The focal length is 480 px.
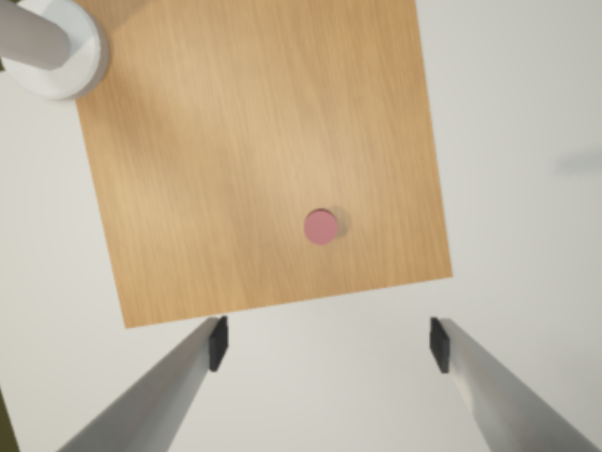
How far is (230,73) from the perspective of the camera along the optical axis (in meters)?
0.441

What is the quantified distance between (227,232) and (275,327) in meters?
0.104

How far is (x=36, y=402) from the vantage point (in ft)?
1.629

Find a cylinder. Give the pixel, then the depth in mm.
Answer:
(320, 226), 434 mm

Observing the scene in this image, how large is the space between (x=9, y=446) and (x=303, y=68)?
1456 mm

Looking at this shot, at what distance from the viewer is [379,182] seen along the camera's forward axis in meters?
0.449

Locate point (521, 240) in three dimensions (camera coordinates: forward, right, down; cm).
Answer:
(45.3, 21.0, 1.3)

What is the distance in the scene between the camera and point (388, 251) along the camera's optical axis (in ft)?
1.503

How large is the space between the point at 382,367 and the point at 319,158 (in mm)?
213

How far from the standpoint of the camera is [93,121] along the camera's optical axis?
452 millimetres

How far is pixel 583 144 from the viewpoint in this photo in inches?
17.26

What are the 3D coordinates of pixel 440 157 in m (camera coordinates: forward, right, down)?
(0.446, 0.131, -0.064)

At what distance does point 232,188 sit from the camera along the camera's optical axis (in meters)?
0.456

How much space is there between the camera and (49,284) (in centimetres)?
47.8
